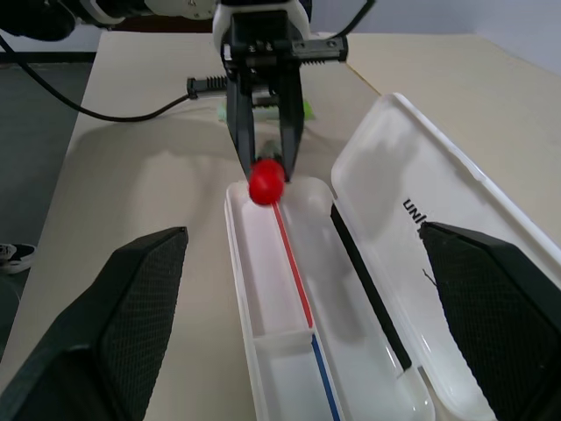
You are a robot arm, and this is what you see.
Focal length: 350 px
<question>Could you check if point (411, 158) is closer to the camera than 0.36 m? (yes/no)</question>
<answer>yes</answer>
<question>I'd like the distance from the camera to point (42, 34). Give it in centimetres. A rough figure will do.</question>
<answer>30 cm</answer>
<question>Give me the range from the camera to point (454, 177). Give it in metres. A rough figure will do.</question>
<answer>0.18 m</answer>
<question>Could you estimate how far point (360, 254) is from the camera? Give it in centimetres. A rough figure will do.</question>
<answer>24 cm</answer>
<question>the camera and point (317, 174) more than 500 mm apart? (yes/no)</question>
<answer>no</answer>
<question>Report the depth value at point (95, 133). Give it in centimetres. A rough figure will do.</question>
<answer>36 cm</answer>
